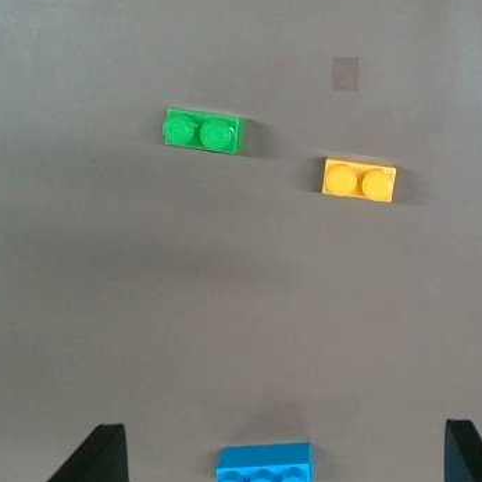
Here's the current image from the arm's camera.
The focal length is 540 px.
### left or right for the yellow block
Right.

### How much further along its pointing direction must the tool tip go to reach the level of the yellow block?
About 30.6 cm.

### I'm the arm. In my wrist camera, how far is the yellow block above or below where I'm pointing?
Up: 7.6 cm.

